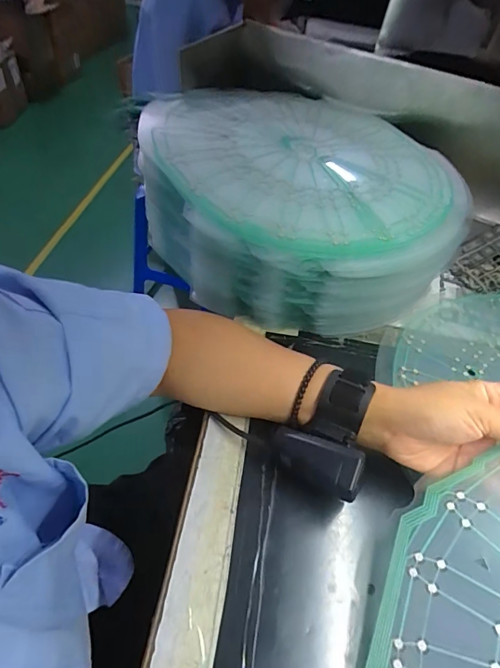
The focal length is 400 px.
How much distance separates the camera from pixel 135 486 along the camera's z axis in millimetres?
599

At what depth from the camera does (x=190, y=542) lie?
0.293 meters

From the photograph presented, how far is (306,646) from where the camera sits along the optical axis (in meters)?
0.256

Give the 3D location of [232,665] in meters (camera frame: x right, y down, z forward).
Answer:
(-0.011, 0.204, 0.248)

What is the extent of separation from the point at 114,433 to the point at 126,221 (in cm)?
95.8

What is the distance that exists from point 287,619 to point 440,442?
15.9 centimetres

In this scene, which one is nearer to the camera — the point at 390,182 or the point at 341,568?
the point at 341,568

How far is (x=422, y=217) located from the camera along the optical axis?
417 millimetres

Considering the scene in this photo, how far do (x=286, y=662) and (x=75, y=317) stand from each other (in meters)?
0.257

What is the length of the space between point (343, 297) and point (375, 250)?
0.053 m

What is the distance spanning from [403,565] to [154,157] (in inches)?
16.35

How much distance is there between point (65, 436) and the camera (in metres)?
0.286

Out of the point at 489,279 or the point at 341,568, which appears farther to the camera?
the point at 489,279

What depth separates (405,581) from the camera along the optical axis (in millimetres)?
264

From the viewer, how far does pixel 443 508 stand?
0.922 ft

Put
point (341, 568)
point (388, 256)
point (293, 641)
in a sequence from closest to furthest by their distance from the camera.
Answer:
point (293, 641) → point (341, 568) → point (388, 256)

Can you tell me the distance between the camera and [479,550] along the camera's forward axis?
0.258 meters

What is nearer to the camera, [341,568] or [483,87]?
[341,568]

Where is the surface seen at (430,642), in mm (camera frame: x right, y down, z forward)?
(108, 185, 242)

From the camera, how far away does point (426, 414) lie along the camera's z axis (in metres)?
0.286

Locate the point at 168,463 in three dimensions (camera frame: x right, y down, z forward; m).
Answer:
(-0.135, 0.214, 0.665)

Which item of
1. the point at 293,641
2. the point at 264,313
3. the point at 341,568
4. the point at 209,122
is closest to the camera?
the point at 293,641

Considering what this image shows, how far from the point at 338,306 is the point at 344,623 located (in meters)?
0.259
